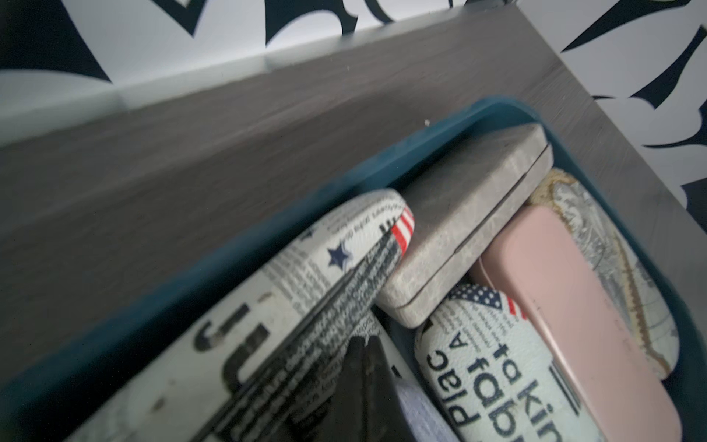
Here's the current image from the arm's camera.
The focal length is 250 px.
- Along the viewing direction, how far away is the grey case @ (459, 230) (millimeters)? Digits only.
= 126
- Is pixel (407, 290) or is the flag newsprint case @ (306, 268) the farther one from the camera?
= pixel (407, 290)
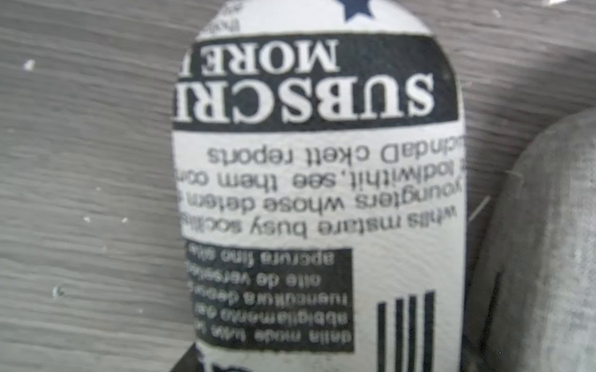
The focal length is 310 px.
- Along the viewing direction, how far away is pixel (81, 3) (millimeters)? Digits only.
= 78
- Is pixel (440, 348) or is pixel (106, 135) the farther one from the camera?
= pixel (106, 135)
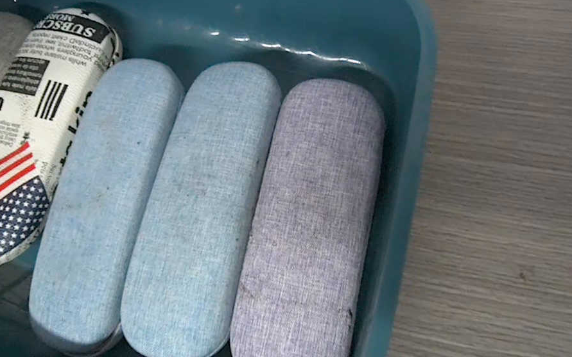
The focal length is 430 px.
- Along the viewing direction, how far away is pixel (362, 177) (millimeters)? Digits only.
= 219
